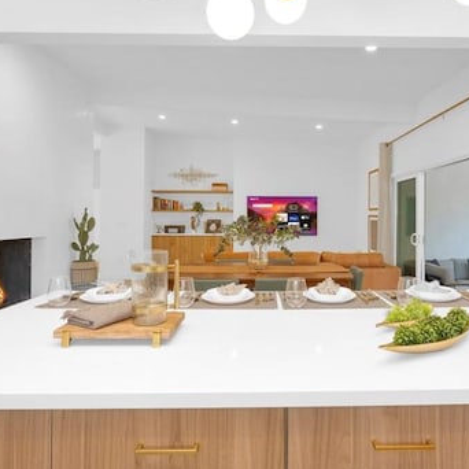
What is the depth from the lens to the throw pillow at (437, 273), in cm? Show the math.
Opposite edges: (425, 270), (453, 278)
Real size parallel to the image plane: about 36.0 cm
Apparent size = sqrt((453 - 425)^2 + (278 - 270)^2) = 29 px
Focal length: about 420 px
Depth = focal length * real size / apparent size = 420 * 36.0 / 29 = 521.4 cm
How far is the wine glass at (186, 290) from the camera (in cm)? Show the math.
Opposite edges: (187, 277), (187, 308)
Real size parallel to the image plane: about 12.8 cm
Apparent size = 308 - 277 = 31 px
Depth = focal length * real size / apparent size = 420 * 12.8 / 31 = 173.4 cm
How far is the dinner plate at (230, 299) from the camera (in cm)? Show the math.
Opposite edges: (199, 297), (255, 296)
Real size parallel to the image plane: about 25.8 cm
Apparent size = sqrt((255 - 199)^2 + (297 - 296)^2) = 56 px
Depth = focal length * real size / apparent size = 420 * 25.8 / 56 = 193.5 cm
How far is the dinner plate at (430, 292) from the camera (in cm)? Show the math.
Opposite edges: (407, 290), (461, 297)
Real size parallel to the image plane: about 25.3 cm
Apparent size = sqrt((461 - 407)^2 + (297 - 290)^2) = 54 px
Depth = focal length * real size / apparent size = 420 * 25.3 / 54 = 196.8 cm
